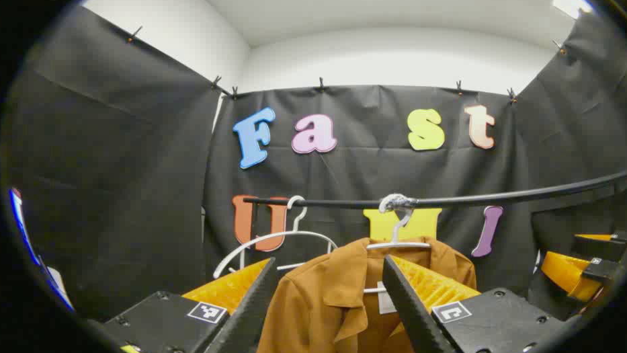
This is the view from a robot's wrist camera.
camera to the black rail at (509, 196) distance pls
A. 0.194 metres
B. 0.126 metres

A

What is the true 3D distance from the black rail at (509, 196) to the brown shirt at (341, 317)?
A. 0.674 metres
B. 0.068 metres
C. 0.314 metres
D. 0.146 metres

C

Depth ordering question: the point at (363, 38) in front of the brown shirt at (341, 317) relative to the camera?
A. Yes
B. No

B

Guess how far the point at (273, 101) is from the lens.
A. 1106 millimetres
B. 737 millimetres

A

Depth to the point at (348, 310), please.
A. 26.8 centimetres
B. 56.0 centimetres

A

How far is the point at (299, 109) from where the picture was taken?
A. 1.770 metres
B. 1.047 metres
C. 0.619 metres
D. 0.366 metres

B

